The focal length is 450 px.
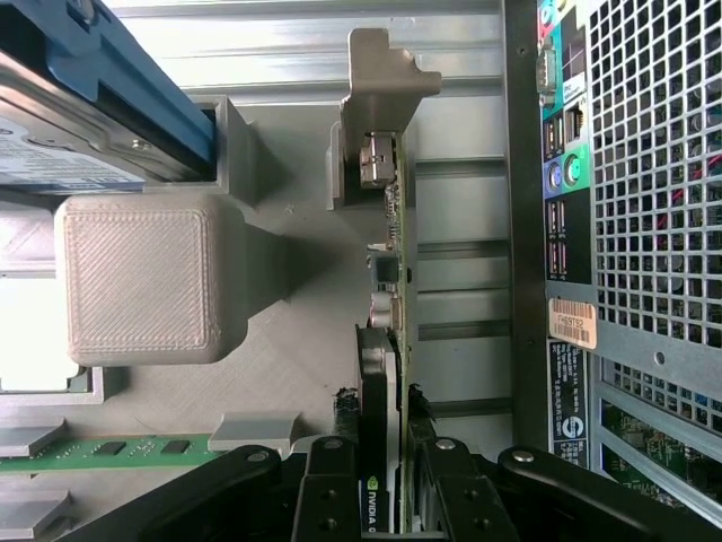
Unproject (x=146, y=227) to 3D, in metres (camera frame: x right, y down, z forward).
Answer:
(-0.035, -0.008, 0.072)

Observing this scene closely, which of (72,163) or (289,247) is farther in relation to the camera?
(289,247)

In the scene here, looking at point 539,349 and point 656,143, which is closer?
point 656,143

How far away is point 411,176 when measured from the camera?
216 millimetres

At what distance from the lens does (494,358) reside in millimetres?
222

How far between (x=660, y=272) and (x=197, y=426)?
0.662 feet

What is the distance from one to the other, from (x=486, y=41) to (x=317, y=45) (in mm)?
83

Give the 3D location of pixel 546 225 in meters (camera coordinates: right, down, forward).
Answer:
(0.085, -0.023, 0.201)

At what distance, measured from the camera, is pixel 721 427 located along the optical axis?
4.62 inches

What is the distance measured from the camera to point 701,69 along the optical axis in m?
0.114

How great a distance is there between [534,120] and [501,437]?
6.05 inches

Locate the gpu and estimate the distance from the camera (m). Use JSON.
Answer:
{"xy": [392, 339], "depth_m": 0.149}

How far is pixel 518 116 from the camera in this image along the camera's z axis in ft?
0.661

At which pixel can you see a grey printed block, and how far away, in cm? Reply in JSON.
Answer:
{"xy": [142, 277], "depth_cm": 7.2}

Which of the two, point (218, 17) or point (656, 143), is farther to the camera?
point (218, 17)

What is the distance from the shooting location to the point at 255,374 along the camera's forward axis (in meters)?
0.215

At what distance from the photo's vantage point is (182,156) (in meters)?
0.149

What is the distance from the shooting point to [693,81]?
4.61 inches

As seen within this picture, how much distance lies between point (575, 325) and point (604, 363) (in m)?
0.031
